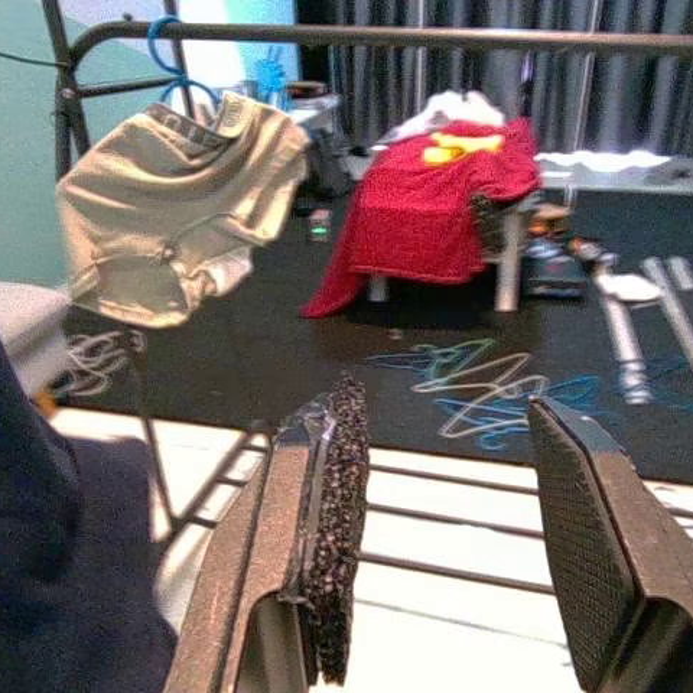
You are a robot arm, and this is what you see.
How wide is the beige garment, so I know how far to open the claw (inches)? Answer: 8.7 inches
depth of the beige garment
In inches, please. Answer: 26.4 inches
Measure the beige garment for me, longest side. In inches, please. Answer: 12.5 inches
